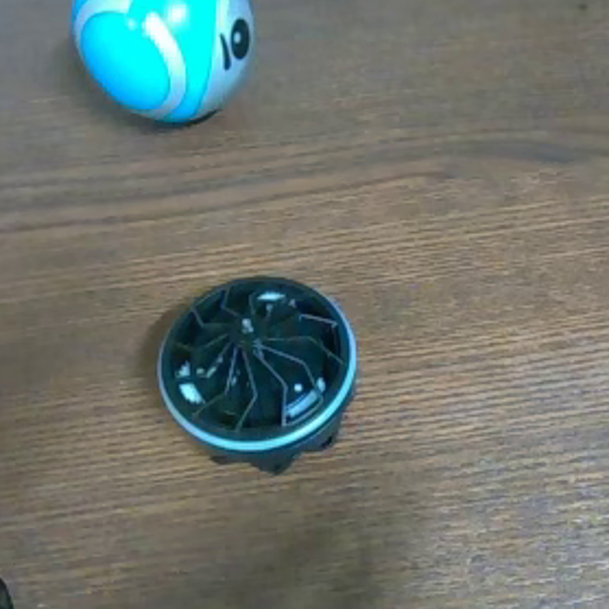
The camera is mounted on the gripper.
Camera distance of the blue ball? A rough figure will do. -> Around 0.22 metres.
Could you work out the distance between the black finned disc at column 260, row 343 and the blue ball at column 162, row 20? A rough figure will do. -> Around 0.11 metres.
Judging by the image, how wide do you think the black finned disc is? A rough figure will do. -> Around 0.05 metres.
